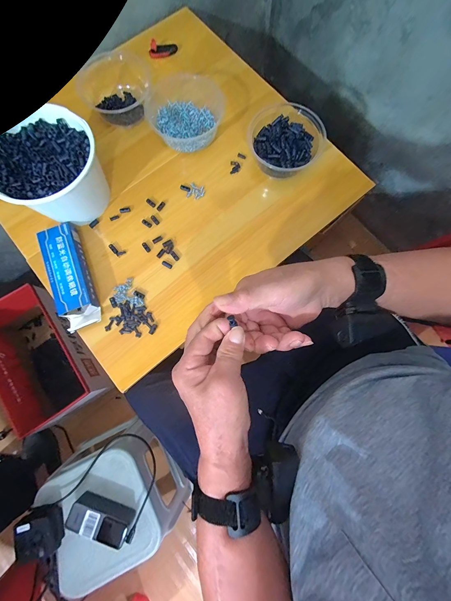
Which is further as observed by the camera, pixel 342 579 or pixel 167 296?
pixel 167 296

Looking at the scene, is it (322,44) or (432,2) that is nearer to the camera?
(432,2)

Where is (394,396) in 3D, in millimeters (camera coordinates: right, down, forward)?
(174, 99, 267)

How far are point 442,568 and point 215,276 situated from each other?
392mm

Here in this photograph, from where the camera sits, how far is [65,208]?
0.422 meters

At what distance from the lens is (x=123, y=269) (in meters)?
0.460

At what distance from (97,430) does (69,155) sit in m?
0.868

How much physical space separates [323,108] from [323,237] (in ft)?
1.364

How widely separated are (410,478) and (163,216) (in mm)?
482

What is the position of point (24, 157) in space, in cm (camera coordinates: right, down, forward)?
(-31.2, -22.3, 40.3)

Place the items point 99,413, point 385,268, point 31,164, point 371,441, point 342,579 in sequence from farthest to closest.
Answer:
point 99,413, point 31,164, point 385,268, point 371,441, point 342,579

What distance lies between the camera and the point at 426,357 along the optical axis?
1.271 ft

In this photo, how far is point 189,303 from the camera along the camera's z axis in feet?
1.486

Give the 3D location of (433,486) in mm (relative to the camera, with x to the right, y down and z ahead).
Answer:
(148, 133, 185)

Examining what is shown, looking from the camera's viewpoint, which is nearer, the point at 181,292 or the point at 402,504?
the point at 402,504

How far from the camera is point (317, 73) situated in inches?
29.12

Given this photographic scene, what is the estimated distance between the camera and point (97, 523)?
0.560 meters

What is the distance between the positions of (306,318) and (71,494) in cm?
71.5

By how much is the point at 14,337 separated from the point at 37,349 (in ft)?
0.269

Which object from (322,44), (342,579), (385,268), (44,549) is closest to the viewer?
(342,579)

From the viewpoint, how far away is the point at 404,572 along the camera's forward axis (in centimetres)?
16.0

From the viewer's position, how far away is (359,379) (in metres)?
0.302

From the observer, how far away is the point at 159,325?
444 millimetres
